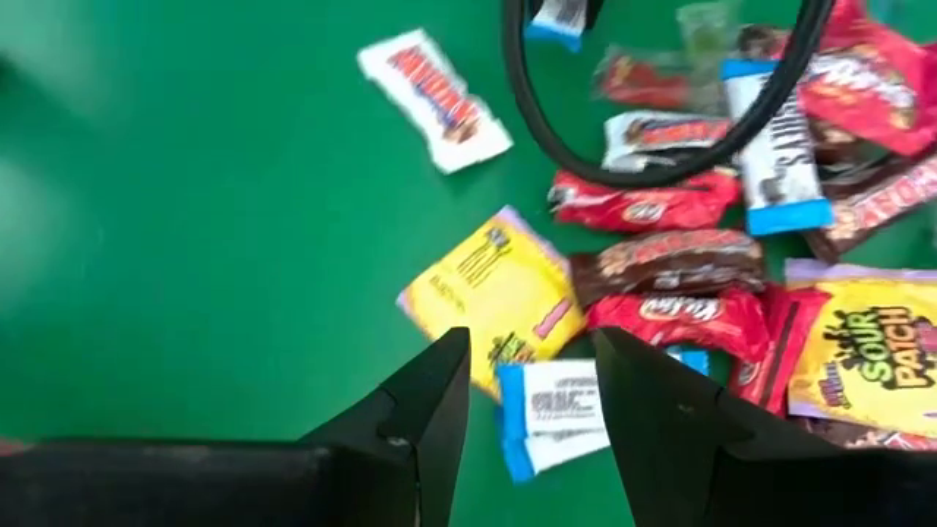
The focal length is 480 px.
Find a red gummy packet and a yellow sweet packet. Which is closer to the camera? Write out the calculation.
Red gummy packet: at (718, 322), depth ≈ 20.6 cm
Yellow sweet packet: at (495, 290), depth ≈ 23.7 cm
Compare the depths: 20.6 < 23.7
Answer: red gummy packet
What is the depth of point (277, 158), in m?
0.281
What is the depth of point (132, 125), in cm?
29.8
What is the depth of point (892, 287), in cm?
21.5
